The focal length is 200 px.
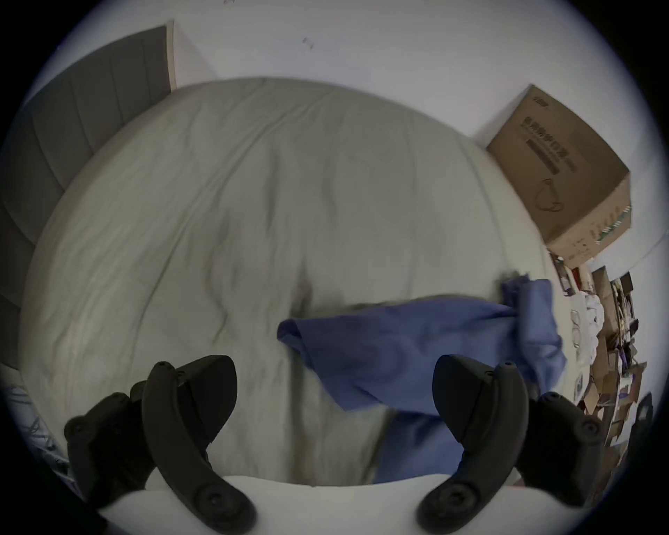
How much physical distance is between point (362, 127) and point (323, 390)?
478mm

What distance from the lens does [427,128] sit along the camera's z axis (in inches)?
19.62

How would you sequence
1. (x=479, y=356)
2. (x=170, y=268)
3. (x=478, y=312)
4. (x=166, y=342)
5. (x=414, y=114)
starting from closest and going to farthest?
(x=166, y=342) → (x=170, y=268) → (x=479, y=356) → (x=478, y=312) → (x=414, y=114)

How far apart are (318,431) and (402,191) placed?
32.3 centimetres

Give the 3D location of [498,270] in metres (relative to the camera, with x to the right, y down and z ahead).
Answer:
(0.285, 0.003, 0.268)

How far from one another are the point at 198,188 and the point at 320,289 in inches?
8.15

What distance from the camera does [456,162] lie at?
421mm

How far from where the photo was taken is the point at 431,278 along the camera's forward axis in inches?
8.71

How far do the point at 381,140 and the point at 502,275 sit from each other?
0.36m

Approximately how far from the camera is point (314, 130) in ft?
1.04

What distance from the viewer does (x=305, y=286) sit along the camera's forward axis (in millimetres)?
183

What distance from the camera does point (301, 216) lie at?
218 millimetres

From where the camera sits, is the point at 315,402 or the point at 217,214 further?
the point at 217,214

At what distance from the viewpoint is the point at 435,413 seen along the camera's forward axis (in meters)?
0.14

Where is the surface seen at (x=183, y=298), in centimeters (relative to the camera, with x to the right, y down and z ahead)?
(-14.2, 2.8, 15.0)

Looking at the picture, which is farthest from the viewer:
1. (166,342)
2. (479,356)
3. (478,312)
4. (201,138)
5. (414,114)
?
(414,114)

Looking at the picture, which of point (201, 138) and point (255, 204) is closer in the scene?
point (255, 204)

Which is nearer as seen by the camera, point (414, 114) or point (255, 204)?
point (255, 204)

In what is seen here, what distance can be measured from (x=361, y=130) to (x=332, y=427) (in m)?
0.49

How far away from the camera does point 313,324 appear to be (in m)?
0.16

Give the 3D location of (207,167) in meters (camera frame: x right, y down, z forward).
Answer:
(-0.185, -0.148, 0.226)

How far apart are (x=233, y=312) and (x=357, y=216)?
0.17 meters

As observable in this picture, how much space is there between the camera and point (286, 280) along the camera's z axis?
0.595 ft
